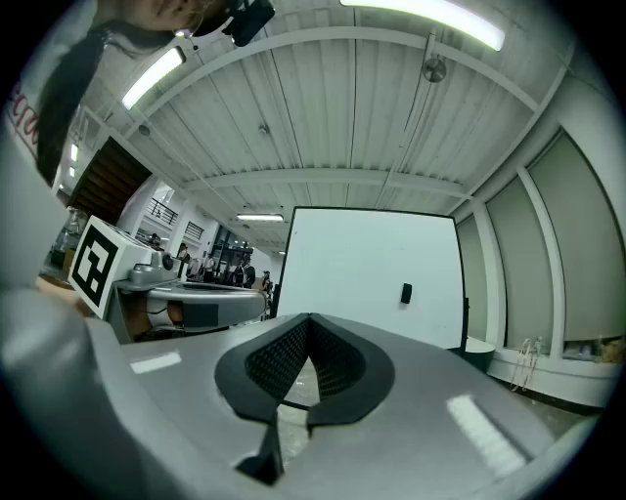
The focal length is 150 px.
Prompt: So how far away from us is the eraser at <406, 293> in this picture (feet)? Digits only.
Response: 2.3

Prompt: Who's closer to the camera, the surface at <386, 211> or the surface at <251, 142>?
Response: surface at <386, 211>

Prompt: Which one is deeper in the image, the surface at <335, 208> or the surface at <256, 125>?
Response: surface at <256, 125>

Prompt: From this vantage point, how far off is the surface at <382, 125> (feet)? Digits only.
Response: 3.9

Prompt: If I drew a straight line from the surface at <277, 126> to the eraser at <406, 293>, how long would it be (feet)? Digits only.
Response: 6.6

